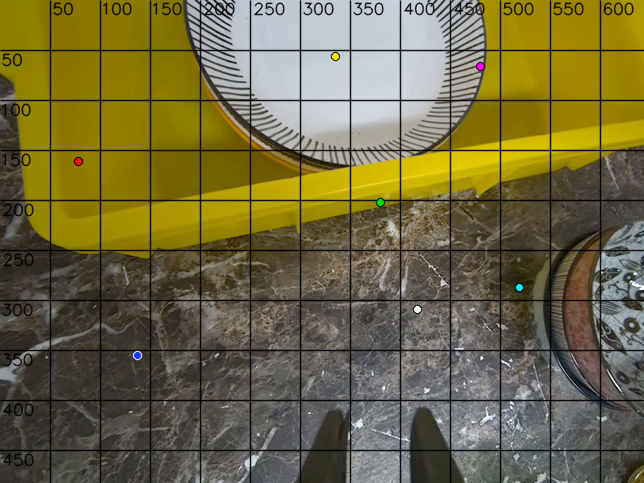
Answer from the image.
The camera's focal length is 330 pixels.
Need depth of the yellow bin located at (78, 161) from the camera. 17.9 cm
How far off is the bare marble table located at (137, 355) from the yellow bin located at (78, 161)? 12.6 cm
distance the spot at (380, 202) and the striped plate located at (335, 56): 11.0 cm
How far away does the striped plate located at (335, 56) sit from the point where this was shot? 25.5 cm
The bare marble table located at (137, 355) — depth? 24.6 cm
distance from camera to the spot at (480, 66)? 22.1 cm
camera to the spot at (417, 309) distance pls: 25.5 cm
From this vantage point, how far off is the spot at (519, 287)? 26.0 cm
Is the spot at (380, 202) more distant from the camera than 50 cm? no
